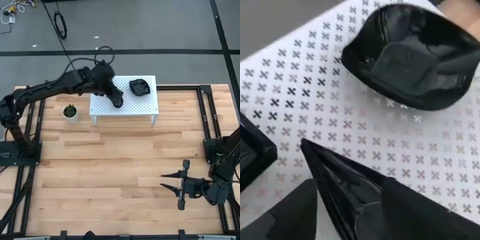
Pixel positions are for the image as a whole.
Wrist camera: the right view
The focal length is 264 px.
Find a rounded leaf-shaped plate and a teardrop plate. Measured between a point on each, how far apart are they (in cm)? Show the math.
Rounded leaf-shaped plate: at (415, 50), depth ≈ 19.8 cm
Teardrop plate: at (355, 209), depth ≈ 14.2 cm
Difference in the image plane ≈ 11.8 cm
Depth difference = 19.8 - 14.2 = 5.6 cm
Straight-line distance = sqrt(difference in the image plane^2 + depth difference^2) = sqrt(11.8^2 + 5.6^2) = 13.1 cm
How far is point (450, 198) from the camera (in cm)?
18.7
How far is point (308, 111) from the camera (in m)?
0.20
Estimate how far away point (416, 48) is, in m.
0.20
